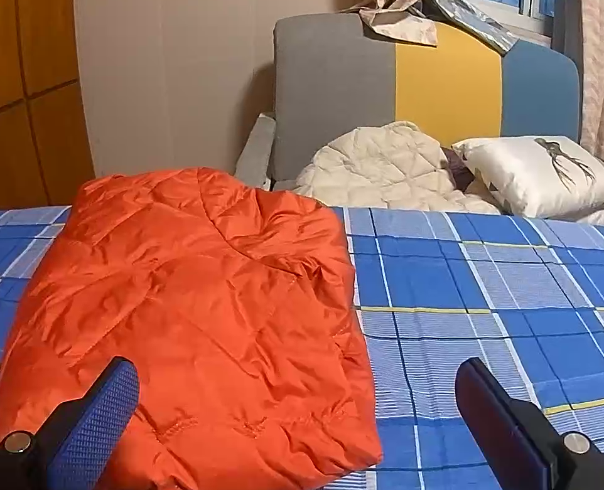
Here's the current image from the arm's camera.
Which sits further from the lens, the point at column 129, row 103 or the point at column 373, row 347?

point at column 129, row 103

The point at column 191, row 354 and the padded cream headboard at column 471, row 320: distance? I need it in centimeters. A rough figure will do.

no padded cream headboard in this image

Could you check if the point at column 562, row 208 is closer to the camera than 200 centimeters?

yes

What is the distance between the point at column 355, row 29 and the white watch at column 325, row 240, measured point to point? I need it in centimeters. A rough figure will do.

no white watch in view

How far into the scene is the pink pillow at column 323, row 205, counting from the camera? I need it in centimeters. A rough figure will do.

not in this picture

